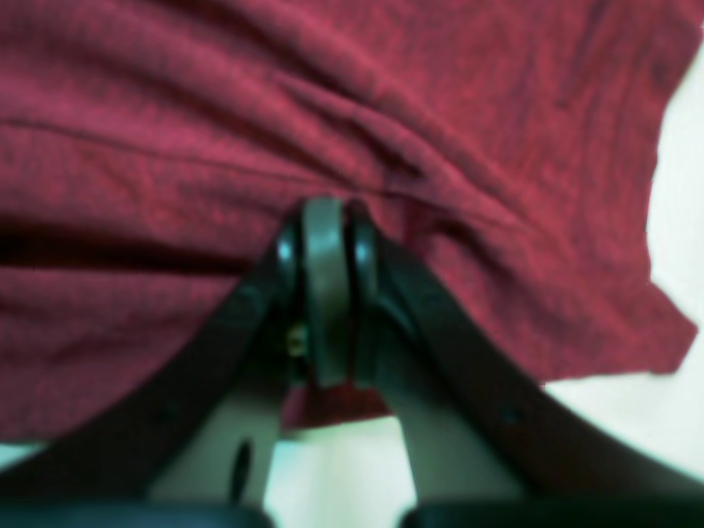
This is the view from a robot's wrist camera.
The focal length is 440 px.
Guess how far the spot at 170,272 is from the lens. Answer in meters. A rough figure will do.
0.11 meters
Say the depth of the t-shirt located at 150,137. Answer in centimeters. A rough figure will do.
11 centimeters
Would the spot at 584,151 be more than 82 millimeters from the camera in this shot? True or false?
true
